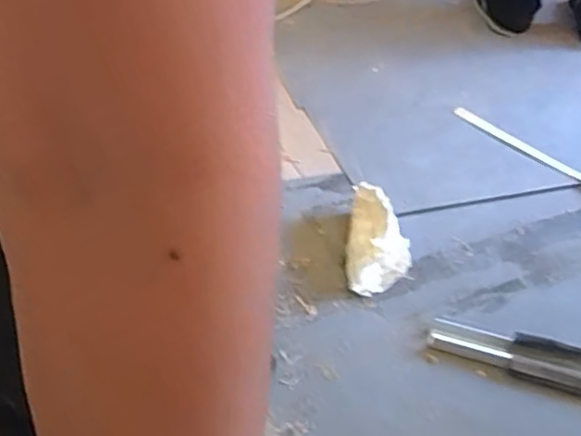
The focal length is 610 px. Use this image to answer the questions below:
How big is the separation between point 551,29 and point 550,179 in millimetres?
730

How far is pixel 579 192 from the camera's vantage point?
3.736 feet

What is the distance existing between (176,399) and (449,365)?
0.741 meters

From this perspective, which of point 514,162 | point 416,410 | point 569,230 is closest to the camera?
point 416,410

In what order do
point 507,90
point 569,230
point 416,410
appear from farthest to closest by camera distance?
point 507,90 > point 569,230 > point 416,410

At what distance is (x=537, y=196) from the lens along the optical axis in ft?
3.743

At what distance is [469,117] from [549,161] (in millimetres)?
198

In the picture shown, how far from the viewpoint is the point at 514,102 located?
137.1 centimetres

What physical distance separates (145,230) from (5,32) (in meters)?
0.048

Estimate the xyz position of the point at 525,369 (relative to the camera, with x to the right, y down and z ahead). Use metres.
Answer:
(0.302, 0.198, 0.822)

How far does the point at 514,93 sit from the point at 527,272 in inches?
22.59

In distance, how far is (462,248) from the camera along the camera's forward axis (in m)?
1.007

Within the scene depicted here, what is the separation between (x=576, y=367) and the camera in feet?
2.714

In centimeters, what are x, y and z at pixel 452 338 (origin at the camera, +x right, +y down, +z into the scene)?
(21.6, 16.2, 84.2)

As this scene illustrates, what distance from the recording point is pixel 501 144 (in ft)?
4.114

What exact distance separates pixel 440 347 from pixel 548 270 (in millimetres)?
255

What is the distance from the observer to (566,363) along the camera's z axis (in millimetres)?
829

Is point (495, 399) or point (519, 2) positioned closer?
point (495, 399)

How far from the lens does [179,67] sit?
0.110m

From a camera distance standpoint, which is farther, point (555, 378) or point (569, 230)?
point (569, 230)

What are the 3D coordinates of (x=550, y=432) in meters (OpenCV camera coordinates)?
(0.315, 0.262, 0.774)

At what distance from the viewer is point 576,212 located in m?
1.103

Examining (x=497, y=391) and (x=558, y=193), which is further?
(x=558, y=193)
